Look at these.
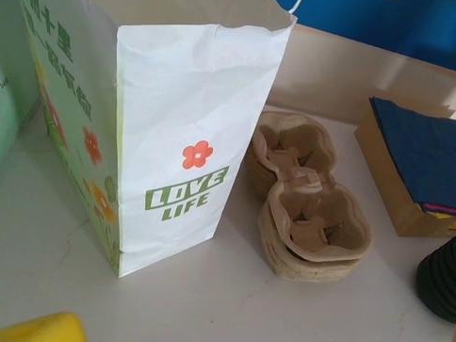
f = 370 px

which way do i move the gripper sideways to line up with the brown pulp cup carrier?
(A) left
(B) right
(B) right
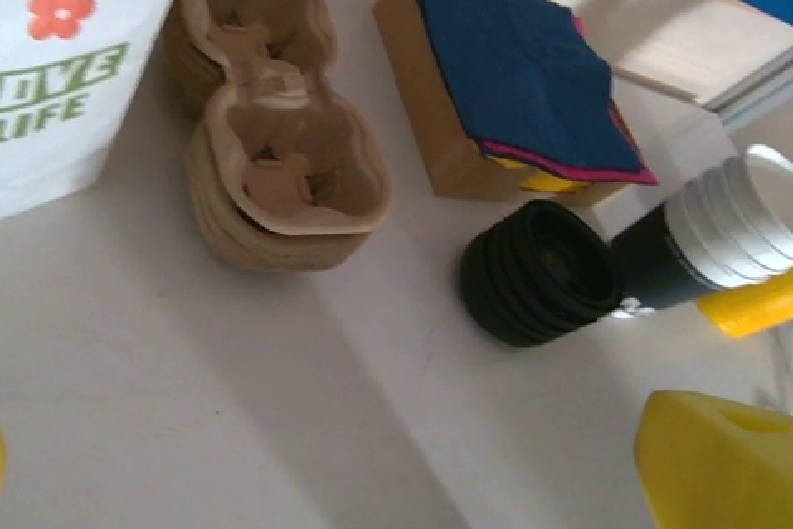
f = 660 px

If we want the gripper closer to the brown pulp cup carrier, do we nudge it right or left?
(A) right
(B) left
(B) left
